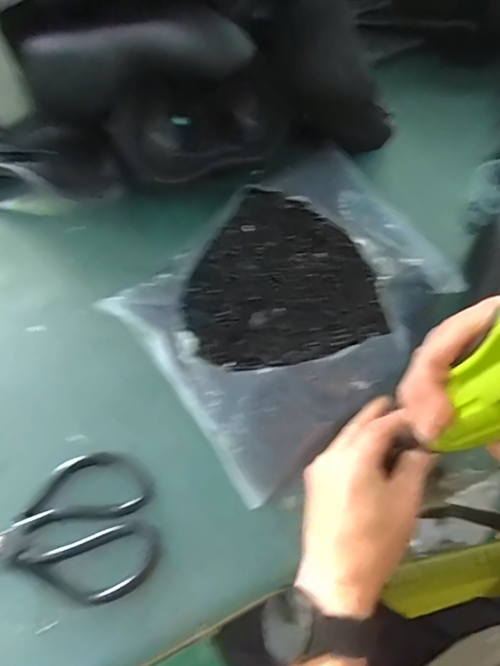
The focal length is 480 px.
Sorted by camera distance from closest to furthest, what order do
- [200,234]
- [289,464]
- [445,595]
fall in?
[289,464] < [200,234] < [445,595]

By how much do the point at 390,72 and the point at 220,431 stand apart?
0.487 metres

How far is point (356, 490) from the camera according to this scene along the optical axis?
33.1 centimetres

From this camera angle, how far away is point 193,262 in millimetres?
455

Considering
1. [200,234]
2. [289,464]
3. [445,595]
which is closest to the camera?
[289,464]

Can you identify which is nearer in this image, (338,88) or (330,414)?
(330,414)

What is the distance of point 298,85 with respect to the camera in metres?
0.472

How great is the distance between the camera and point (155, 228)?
1.554ft

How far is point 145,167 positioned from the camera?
442mm

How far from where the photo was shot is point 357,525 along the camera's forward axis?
322 mm

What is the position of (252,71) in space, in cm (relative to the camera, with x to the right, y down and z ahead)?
(0.2, -25.9, 47.3)

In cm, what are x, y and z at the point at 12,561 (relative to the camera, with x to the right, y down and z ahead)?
(-18.1, 17.5, 36.5)

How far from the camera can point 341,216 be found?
0.455 meters

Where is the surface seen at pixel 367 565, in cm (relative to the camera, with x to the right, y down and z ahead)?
(7.7, 15.3, 31.4)

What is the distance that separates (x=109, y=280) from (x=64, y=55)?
19.7cm

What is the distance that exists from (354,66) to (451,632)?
534mm

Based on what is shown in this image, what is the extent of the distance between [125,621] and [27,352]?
0.254 meters

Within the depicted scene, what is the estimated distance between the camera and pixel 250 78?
1.564ft

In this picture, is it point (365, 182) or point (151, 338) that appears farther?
point (365, 182)

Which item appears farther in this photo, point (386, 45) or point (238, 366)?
point (386, 45)

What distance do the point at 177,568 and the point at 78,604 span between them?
0.077 meters

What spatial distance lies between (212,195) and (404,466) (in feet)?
0.978

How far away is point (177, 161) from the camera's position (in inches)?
17.45
